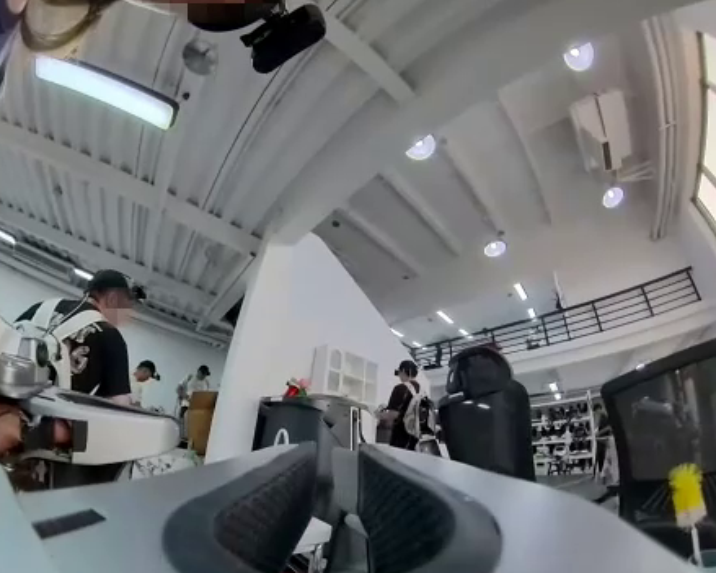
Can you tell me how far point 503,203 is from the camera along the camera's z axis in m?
5.106

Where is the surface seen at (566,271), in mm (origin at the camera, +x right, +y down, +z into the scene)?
(4618, -472, 4675)

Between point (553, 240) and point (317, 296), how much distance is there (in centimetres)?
539.0

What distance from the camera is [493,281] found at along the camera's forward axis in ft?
18.613

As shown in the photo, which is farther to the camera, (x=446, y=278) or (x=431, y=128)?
(x=446, y=278)

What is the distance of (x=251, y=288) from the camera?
173.8 centimetres

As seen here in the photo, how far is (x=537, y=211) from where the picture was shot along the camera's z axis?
510.4 centimetres

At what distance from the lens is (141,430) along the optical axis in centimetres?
10.5

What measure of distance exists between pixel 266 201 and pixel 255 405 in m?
1.655

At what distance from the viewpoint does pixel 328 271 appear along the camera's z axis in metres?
3.610

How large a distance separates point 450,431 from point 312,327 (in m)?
2.320

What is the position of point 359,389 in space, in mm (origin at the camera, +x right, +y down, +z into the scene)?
(32, 1297, 2936)

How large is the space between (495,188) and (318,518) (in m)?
6.026

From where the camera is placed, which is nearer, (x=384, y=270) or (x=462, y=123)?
(x=462, y=123)

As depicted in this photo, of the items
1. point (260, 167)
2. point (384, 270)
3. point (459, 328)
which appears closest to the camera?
point (260, 167)

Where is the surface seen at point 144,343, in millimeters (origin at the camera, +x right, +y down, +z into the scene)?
(-3511, 826, 3141)

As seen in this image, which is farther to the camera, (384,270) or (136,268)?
(384,270)

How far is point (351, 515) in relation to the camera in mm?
851

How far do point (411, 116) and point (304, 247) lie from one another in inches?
96.76

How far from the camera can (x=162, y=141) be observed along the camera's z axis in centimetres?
146.8

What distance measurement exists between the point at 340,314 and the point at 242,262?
1512 millimetres

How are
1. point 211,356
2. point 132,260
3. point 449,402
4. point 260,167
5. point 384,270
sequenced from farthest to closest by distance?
1. point 384,270
2. point 211,356
3. point 132,260
4. point 260,167
5. point 449,402

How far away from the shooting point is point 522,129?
3.756 m
